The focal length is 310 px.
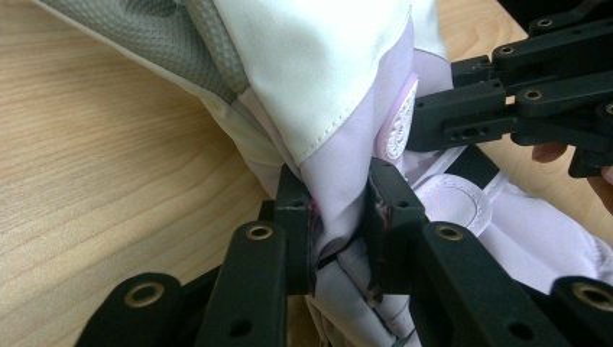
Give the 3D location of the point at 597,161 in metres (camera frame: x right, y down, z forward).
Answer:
(0.095, -0.004, 0.102)

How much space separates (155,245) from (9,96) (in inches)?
3.12

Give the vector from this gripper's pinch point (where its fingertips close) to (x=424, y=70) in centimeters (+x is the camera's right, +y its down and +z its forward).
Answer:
(3.5, -4.7, 0.6)

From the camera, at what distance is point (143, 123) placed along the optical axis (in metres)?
0.134

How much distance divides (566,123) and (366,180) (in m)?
0.070

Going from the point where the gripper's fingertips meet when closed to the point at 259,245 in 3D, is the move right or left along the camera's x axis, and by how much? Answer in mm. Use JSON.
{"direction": "left", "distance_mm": 19}

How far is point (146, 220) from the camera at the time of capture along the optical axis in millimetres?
118

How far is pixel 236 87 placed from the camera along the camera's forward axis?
71 mm

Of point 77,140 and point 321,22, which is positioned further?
point 77,140

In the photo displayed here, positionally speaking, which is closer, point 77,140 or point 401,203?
point 401,203

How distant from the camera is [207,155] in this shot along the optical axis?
13.9 cm

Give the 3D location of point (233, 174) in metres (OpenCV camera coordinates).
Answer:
(-0.033, 0.000, 0.140)

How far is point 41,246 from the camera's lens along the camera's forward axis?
0.102 m

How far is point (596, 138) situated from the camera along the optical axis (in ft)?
0.315

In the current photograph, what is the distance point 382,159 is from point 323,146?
0.103 feet

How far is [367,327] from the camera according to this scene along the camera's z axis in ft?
0.284

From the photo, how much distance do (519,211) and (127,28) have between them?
0.419 feet

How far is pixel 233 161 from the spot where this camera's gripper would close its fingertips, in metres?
0.054

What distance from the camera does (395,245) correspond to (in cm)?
7.6

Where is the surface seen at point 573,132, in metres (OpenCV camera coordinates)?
(0.084, -0.013, 0.098)

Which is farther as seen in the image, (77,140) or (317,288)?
(77,140)

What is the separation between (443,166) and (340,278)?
0.182ft

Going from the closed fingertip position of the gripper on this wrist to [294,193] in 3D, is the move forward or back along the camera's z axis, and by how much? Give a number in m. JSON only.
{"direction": "back", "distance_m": 0.032}

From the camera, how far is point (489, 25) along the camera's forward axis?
0.315 m

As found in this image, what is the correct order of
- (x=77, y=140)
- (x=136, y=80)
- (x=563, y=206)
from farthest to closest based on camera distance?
(x=563, y=206) → (x=136, y=80) → (x=77, y=140)

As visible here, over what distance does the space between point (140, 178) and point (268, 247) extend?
8.3 centimetres

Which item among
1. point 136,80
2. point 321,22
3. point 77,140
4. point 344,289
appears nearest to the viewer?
point 321,22
